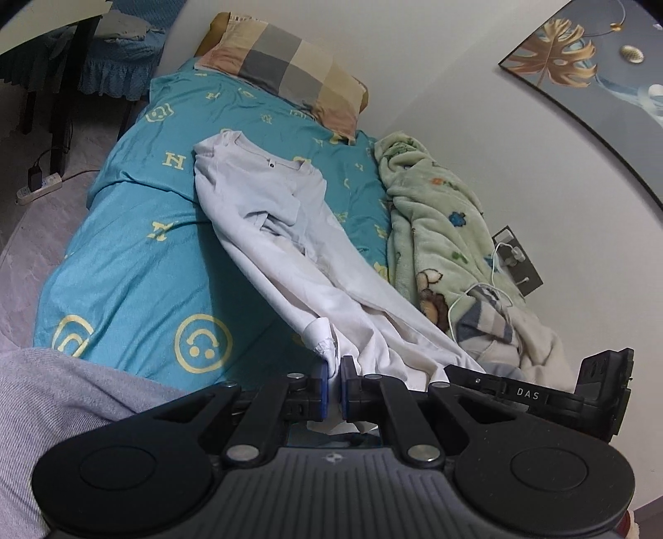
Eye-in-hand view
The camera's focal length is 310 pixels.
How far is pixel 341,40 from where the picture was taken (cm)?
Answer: Pixel 341,40 sits about 112.4 cm away.
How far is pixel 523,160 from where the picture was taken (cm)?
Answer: Pixel 523,160 sits about 96.6 cm away.
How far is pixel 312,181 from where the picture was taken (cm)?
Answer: Pixel 312,181 sits about 67.7 cm away.
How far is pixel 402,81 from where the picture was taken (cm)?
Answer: Pixel 402,81 sits about 137.4 cm away.
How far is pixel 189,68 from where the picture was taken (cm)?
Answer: Pixel 189,68 sits about 76.9 cm away.
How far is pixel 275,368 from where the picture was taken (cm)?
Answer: Pixel 275,368 sits about 39.8 cm away.
